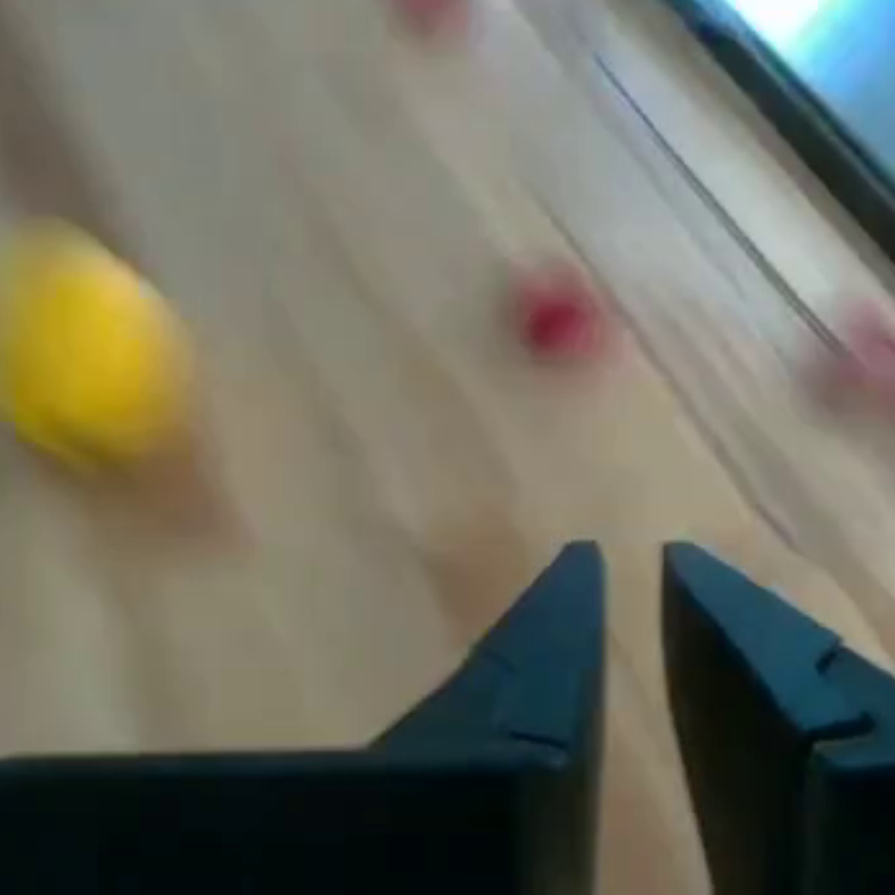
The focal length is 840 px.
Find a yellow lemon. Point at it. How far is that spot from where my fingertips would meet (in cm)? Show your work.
Where the fingertips would meet: at (646, 577), depth: about 10.9 cm
Yellow lemon: at (83, 358), depth: about 23.0 cm
Forward = object depth - fingertip depth = 23.0 - 10.9 = 12.1 cm
Right of the fingertips: about -14.4 cm
Down from the fingertips: about -4.0 cm
Straight-line distance = sqrt(forward^2 + right^2 + down^2) = sqrt(12.1^2 + (-14.4)^2 + (-4.0)^2) = 19.2 cm
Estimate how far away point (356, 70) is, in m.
0.395
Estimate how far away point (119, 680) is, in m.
0.226
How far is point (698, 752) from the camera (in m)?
0.087
